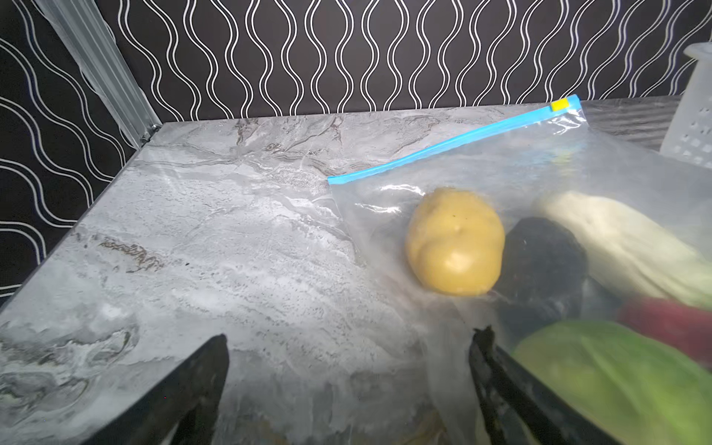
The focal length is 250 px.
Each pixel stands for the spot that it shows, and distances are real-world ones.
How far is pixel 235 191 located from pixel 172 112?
0.260 meters

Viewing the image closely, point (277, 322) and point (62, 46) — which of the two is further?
point (62, 46)

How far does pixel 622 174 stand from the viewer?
0.930 feet

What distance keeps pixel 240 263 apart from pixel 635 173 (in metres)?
0.433

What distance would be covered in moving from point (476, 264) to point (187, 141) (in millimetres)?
372

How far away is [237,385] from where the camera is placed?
14.9cm

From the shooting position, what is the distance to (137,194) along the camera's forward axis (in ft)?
0.875

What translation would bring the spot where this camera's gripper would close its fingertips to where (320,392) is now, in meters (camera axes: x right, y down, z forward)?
(-0.017, 0.051, 0.052)

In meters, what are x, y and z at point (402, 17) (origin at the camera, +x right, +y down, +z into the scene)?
(0.078, -0.261, 0.365)

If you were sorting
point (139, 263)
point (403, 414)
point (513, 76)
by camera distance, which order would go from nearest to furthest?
point (403, 414)
point (139, 263)
point (513, 76)

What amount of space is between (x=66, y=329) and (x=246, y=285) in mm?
120

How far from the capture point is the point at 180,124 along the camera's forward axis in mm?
373

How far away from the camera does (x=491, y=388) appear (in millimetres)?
80

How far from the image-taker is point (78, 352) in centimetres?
16.2

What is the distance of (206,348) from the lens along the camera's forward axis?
83 mm

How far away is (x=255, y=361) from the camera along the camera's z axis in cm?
15.8

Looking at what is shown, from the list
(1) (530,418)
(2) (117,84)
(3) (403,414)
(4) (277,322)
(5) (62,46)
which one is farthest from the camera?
(2) (117,84)

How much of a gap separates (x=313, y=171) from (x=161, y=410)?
246mm

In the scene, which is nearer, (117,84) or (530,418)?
(530,418)

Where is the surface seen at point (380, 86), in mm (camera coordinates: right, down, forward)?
(52, -191, 420)

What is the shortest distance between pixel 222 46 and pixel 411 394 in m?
0.448

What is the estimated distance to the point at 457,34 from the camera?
0.384 m

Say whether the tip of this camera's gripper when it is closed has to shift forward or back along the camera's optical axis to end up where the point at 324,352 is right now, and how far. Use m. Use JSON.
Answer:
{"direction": "forward", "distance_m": 0.067}

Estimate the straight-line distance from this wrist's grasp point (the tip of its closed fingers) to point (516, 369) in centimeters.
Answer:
5.5

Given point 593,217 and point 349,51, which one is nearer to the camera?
point 593,217

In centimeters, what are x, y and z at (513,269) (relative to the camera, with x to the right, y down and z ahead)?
(10.7, 3.7, 16.2)

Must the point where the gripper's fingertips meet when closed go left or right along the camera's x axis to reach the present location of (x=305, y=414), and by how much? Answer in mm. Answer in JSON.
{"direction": "left", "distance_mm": 24}
